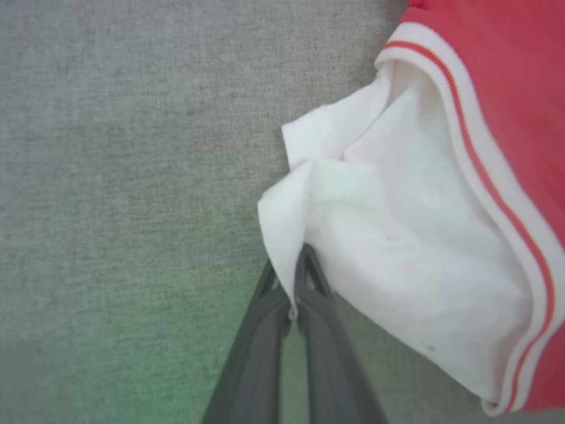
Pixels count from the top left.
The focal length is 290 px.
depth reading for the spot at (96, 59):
4.2 inches
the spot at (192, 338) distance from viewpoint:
4.0 inches
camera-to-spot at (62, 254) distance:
3.9 inches
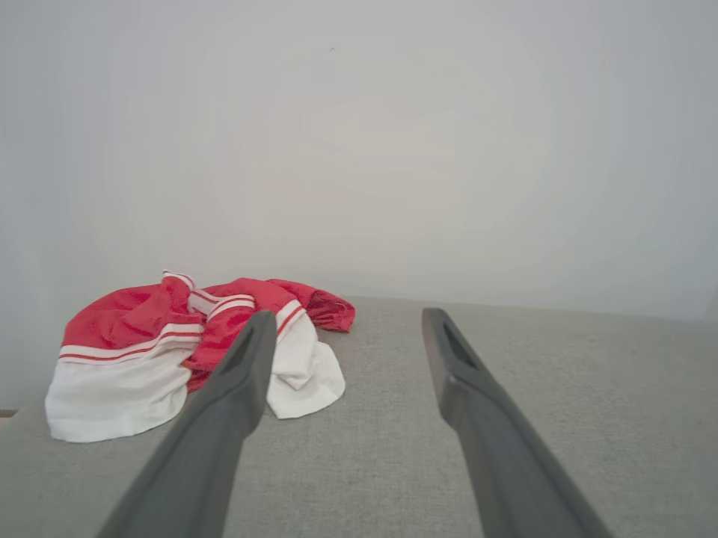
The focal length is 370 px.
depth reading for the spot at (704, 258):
26.4 inches
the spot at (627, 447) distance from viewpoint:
11.1 inches
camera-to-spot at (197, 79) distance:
21.3 inches
